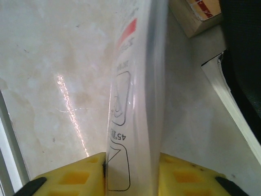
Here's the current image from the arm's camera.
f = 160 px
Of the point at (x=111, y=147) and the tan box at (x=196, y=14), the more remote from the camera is the tan box at (x=196, y=14).
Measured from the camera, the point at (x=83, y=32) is 138 mm away.
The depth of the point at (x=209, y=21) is 117 mm.
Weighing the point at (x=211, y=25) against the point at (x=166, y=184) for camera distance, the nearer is the point at (x=166, y=184).
